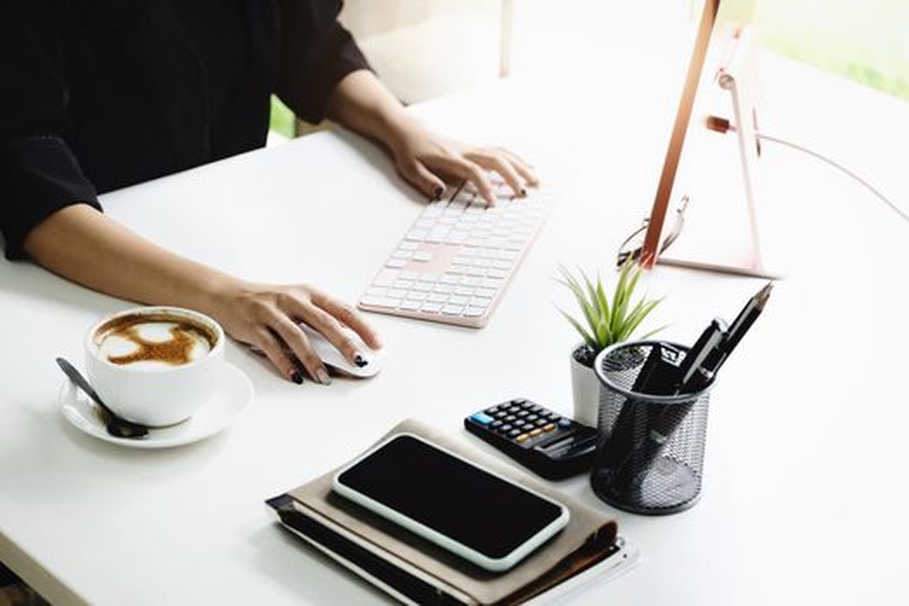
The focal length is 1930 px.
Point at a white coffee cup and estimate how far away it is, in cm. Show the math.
Location: (154, 362)
Edges: (85, 366), (222, 361)
Size in pixels = √((222 − 85)² + (366 − 361)²) = 137 px
Actual size ≈ 9.8 cm
Distance from the camera = focal length × actual size / size in pixels = 1930 × 9.8 / 137 = 138.1 cm
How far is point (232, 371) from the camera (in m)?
1.458
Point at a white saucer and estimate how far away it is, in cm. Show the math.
Location: (172, 435)
Edges: (70, 421), (251, 402)
Size in pixels = √((251 − 70)² + (421 − 402)²) = 182 px
Actual size ≈ 13.4 cm
Distance from the camera = focal length × actual size / size in pixels = 1930 × 13.4 / 182 = 142.1 cm
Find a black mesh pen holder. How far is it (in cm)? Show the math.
Location: (648, 430)
Edges: (641, 341), (653, 515)
Size in pixels = √((653 − 641)² + (515 − 341)²) = 174 px
Actual size ≈ 12.1 cm
Distance from the camera = focal length × actual size / size in pixels = 1930 × 12.1 / 174 = 134.2 cm
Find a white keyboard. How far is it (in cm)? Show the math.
Location: (457, 257)
Edges: (367, 310), (542, 196)
Size in pixels = √((542 − 367)² + (310 − 196)²) = 209 px
Actual size ≈ 18.1 cm
Distance from the camera = focal length × actual size / size in pixels = 1930 × 18.1 / 209 = 167.1 cm
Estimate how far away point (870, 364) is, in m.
1.539
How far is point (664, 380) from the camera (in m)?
1.336
